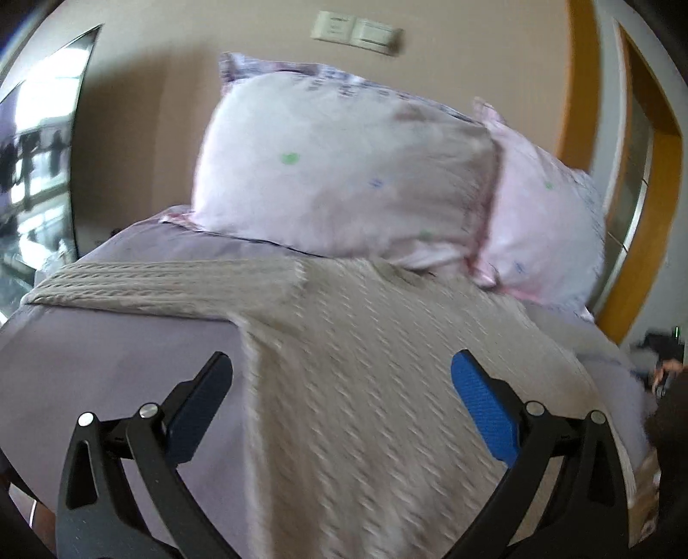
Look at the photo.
Estimate the camera's range to the surface at [345, 255].
A. 852 millimeters B. 396 millimeters C. 1829 millimeters D. 185 millimeters
Answer: B.
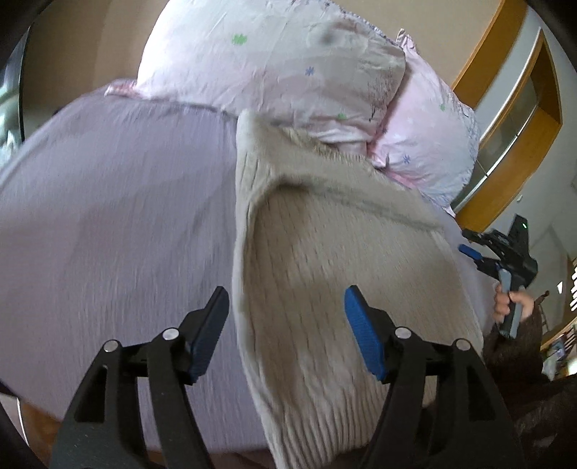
Estimate the camera's range to the surface at [324, 420].
A. 191 millimeters B. 108 millimeters
Answer: B.
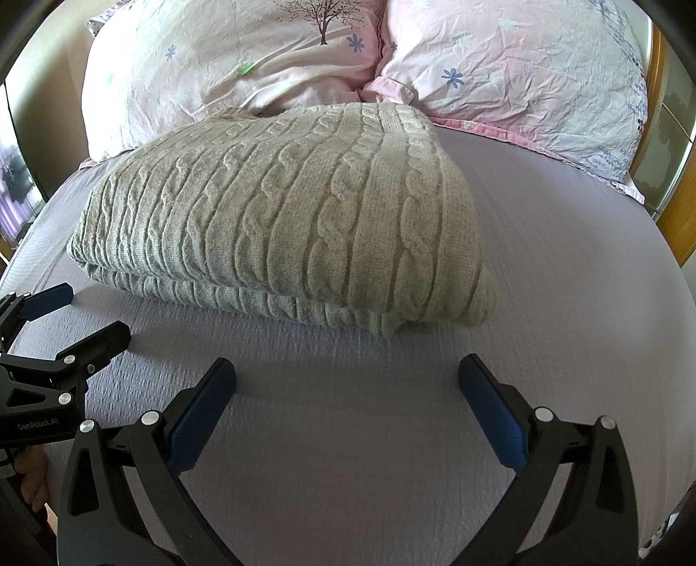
Estimate the camera's range to the surface at [342, 494].
A. 81 millimeters B. 159 millimeters
Answer: A.
